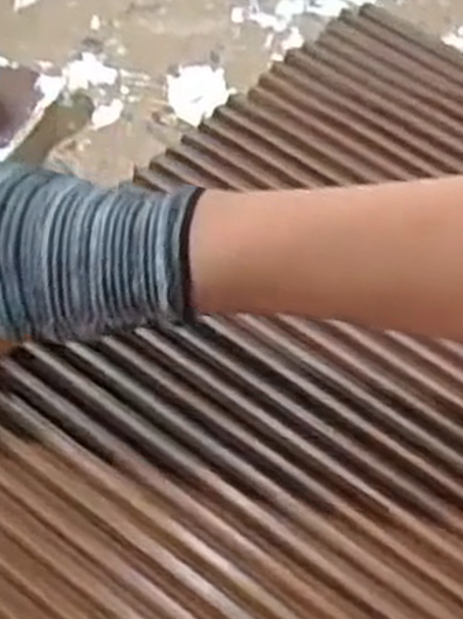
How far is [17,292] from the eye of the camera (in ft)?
1.319

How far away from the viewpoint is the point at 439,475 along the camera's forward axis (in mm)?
463

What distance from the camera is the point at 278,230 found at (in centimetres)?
39.1

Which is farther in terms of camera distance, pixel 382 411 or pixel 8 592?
pixel 382 411

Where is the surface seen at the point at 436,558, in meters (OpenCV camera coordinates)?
(0.085, 0.104, 0.437)

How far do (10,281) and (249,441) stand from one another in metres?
0.132

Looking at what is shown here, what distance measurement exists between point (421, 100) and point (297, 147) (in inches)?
3.53

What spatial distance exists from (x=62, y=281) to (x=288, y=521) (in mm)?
140

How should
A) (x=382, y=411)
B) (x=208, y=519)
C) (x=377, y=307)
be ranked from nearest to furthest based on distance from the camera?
(x=377, y=307) → (x=208, y=519) → (x=382, y=411)

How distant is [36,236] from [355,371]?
172 millimetres

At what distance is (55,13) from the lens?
796 mm

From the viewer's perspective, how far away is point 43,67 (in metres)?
0.757

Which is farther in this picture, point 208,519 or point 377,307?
point 208,519

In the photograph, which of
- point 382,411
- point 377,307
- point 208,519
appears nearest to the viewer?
point 377,307

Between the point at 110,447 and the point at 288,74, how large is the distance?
27.0 centimetres

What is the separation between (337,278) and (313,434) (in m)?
0.104

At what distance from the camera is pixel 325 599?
42.0 cm

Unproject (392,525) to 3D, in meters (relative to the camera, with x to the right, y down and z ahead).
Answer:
(0.068, 0.092, 0.444)

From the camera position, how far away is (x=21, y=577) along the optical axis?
41.3cm

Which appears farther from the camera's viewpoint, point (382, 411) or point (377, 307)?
point (382, 411)

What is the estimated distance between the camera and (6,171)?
1.377ft

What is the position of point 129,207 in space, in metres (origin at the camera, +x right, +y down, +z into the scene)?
(-0.039, -0.039, 0.404)

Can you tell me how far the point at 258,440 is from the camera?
1.523 ft
